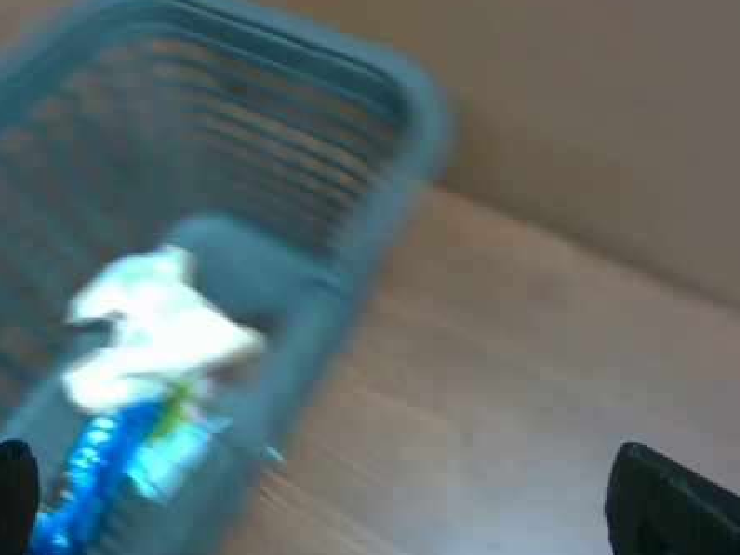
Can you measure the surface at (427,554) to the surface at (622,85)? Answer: 42.9 cm
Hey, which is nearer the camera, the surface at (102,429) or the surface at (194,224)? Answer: The surface at (102,429)
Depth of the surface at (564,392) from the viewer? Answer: 53.9 cm
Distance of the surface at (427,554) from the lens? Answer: 46.0 cm
